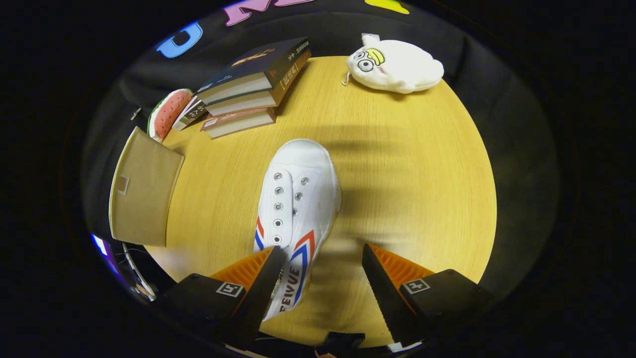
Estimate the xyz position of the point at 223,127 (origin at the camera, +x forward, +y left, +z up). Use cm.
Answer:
(26.9, 20.3, 13.7)

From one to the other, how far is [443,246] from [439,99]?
1.045ft

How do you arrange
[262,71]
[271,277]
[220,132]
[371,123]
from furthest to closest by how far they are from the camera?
[220,132]
[371,123]
[262,71]
[271,277]

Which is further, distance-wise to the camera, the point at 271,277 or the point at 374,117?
the point at 374,117

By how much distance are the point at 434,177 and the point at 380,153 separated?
85 mm

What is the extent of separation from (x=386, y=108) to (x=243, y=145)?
26.9 cm

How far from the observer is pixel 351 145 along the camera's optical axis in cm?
22.4

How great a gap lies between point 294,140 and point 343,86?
0.688 feet

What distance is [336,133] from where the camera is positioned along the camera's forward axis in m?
0.237

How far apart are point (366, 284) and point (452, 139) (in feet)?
0.910

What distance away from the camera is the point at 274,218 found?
0.522 ft

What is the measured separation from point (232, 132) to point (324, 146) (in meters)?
0.208

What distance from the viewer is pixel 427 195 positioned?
179 mm

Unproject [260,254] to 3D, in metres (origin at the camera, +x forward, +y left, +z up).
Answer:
(0.125, 0.055, -0.069)

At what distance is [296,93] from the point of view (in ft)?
0.965

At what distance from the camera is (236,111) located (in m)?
0.245

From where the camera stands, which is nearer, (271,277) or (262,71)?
(271,277)

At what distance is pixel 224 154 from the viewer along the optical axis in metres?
0.274

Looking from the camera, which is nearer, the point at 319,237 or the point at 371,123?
the point at 319,237

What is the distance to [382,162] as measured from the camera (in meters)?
0.206

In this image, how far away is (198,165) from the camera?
28.4 cm

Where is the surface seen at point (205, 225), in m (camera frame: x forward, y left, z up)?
(0.234, 0.213, -0.084)

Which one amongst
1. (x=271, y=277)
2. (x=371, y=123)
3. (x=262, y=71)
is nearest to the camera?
(x=271, y=277)
